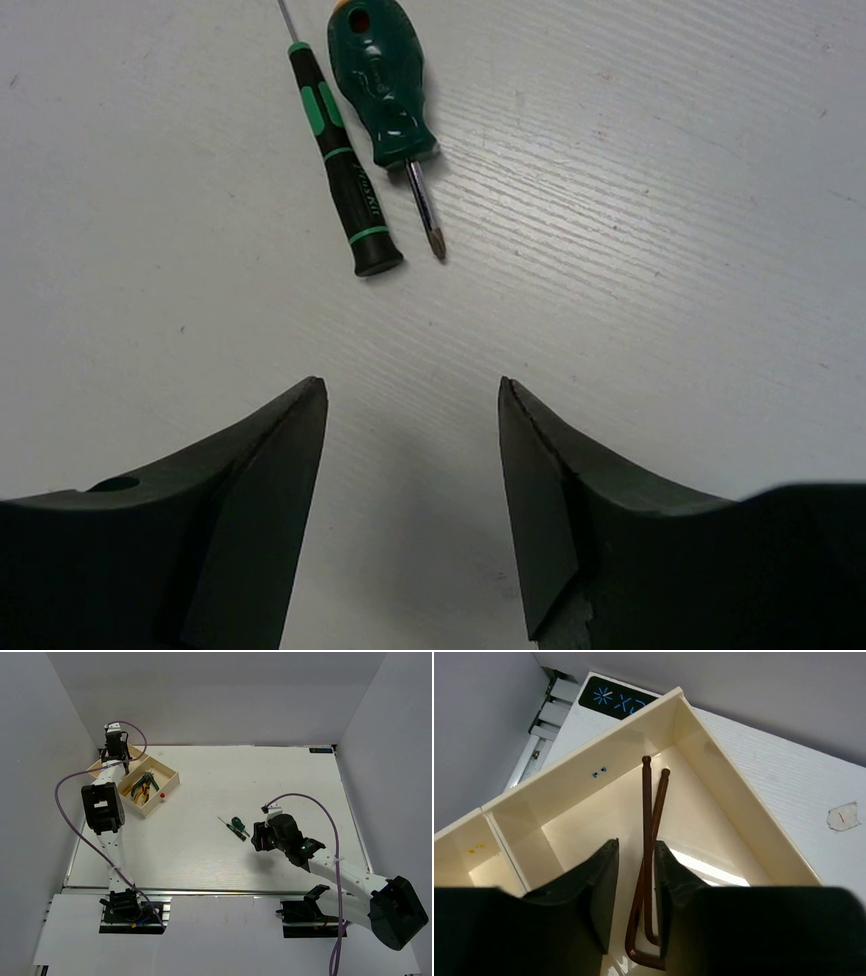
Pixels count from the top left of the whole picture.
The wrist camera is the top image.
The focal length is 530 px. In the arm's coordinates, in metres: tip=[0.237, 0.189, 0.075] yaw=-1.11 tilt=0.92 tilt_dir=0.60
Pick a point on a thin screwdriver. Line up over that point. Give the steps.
Thin screwdriver: pixel (336, 136)
Spot straight below the gripper: (446, 377)
Gap right in the image ~ -0.042 m
Gap up in the image ~ 0.096 m
Image right, in the arm's axes = (cos(yaw), sin(yaw)) = (cos(-1.11), sin(-1.11)) = (0.445, -0.896)
Image up, in the arm's axes = (-sin(yaw), cos(yaw)) = (0.896, 0.445)
Move = gap right * image right + gap up * image up = -0.042 * (0.445, -0.896) + 0.096 * (0.896, 0.445) = (0.067, 0.080) m
Goal = tip + move = (0.237, 0.189) + (0.067, 0.080) = (0.304, 0.269) m
Length of the move = sqrt(0.067**2 + 0.080**2) = 0.104 m
Lined up before the move (within 0.02 m)? 0.104 >= 0.02, so no
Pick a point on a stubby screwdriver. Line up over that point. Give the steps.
Stubby screwdriver: pixel (382, 102)
Spot straight below the gripper: (446, 377)
Gap right in the image ~ -0.020 m
Gap up in the image ~ 0.100 m
Image right, in the arm's axes = (cos(yaw), sin(yaw)) = (cos(-1.11), sin(-1.11)) = (0.445, -0.896)
Image up, in the arm's axes = (-sin(yaw), cos(yaw)) = (0.896, 0.445)
Move = gap right * image right + gap up * image up = -0.020 * (0.445, -0.896) + 0.100 * (0.896, 0.445) = (0.081, 0.062) m
Goal = tip + move = (0.237, 0.189) + (0.081, 0.062) = (0.318, 0.251) m
Length of the move = sqrt(0.081**2 + 0.062**2) = 0.102 m
Lined up before the move (within 0.02 m)? 0.102 >= 0.02, so no
